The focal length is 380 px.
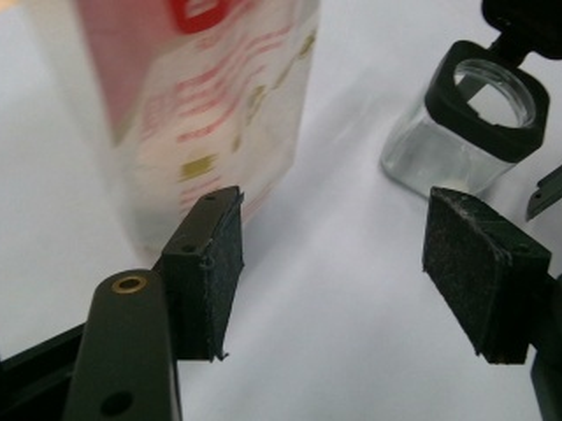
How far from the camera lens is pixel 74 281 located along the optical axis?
20.5cm

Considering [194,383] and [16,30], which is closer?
[194,383]

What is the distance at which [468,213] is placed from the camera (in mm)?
85

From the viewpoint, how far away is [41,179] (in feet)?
0.740

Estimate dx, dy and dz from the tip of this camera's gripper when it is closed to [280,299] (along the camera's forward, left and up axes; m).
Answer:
(0.113, 0.015, -0.046)

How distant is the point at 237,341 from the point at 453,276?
0.484 feet

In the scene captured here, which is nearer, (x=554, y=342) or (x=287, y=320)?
(x=554, y=342)

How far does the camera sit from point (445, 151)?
0.785ft

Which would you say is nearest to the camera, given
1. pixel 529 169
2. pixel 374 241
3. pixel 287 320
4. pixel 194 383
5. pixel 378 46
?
pixel 194 383

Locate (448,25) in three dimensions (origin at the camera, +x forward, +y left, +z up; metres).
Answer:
(0.389, -0.176, 0.194)

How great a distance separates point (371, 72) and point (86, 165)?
240mm

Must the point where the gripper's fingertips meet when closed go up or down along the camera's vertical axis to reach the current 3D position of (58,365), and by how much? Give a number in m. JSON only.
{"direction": "down", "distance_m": 0.020}

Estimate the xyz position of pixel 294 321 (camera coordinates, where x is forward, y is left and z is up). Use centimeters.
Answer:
(22.0, -0.8, -6.5)

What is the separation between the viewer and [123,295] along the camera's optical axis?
6.8 centimetres

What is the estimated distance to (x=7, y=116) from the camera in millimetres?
240

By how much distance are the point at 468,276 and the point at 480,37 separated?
0.407 metres

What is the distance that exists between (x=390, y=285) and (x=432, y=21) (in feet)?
0.970

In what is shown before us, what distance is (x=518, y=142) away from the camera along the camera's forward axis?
21.0cm

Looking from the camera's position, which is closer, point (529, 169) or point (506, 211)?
point (506, 211)

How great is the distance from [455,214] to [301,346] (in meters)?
0.151

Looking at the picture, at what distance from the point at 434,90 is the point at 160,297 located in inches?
8.26

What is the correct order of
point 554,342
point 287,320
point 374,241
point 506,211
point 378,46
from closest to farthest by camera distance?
point 554,342
point 287,320
point 374,241
point 506,211
point 378,46

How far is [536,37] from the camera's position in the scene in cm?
23.6

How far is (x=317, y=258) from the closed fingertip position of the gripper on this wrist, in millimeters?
131

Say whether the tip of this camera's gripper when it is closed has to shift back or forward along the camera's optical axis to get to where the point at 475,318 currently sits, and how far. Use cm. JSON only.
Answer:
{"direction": "back", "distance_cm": 3.4}

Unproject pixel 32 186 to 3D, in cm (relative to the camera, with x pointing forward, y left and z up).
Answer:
(22.3, 14.3, 1.4)

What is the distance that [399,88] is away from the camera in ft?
1.085
